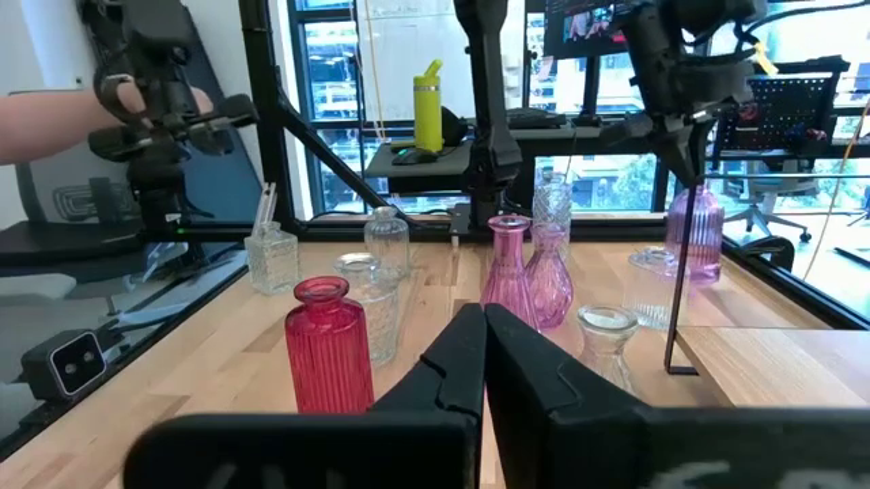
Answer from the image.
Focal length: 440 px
Q1. If the arm picks up the ribbed pink vase at pixel (506, 291) and sets it down on the red vase at pixel (324, 325), is its sideways motion in the image rightward?
a: no
b: yes
A1. a: no

Q2. For an observer opposite the camera and looking at it, does the ribbed pink vase at pixel (506, 291) appear to the right of the red vase at pixel (324, 325)?
a: yes
b: no
A2. b: no

Q3. From the point of view of a person staring straight into this camera, is the wooden board at pixel (215, 368) toward their right or left?
a: right
b: left
A3. a: right

